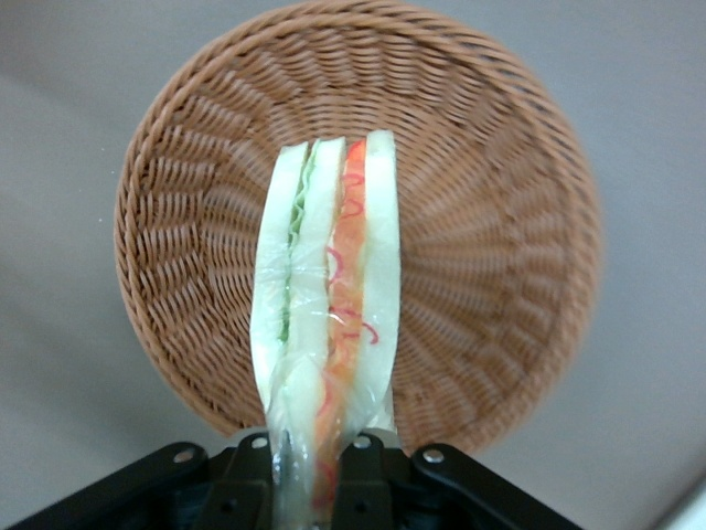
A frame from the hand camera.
Point to the basket.
Answer: (485, 255)
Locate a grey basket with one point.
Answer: I can't answer that: there isn't a grey basket in the photo.
How far is the spot at pixel (542, 38) from where the picture was taken?
Answer: Approximately 10.5 inches.
I want to know how far the sandwich is from the camera.
Answer: 5.7 inches, roughly.
